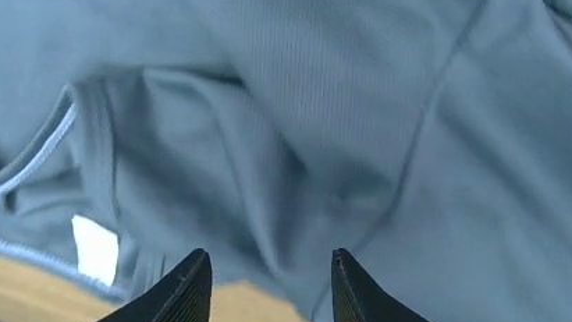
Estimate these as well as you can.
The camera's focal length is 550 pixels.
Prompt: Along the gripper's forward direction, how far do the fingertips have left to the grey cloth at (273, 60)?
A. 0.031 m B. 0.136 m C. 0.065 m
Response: C. 0.065 m

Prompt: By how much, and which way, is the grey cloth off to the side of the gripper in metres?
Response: right 0.001 m

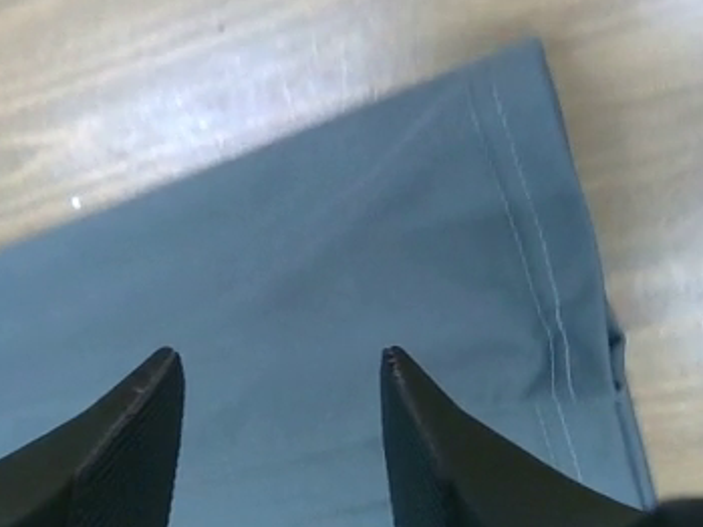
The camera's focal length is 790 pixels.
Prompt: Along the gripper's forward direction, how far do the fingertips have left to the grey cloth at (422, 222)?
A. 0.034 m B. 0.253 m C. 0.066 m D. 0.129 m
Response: C. 0.066 m

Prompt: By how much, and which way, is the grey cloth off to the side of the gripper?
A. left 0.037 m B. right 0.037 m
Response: B. right 0.037 m

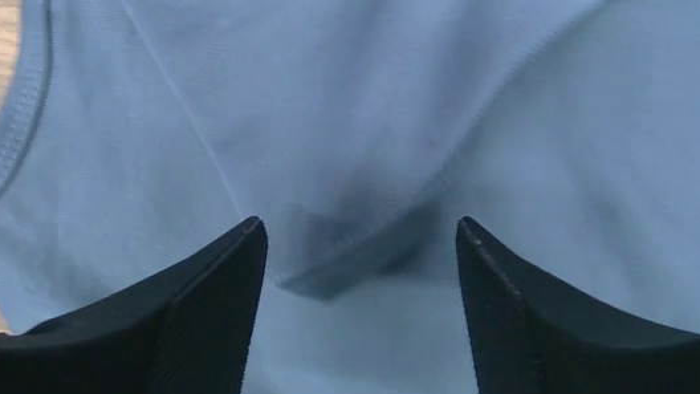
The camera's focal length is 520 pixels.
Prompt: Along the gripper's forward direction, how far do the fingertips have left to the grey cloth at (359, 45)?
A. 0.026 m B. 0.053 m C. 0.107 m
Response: B. 0.053 m

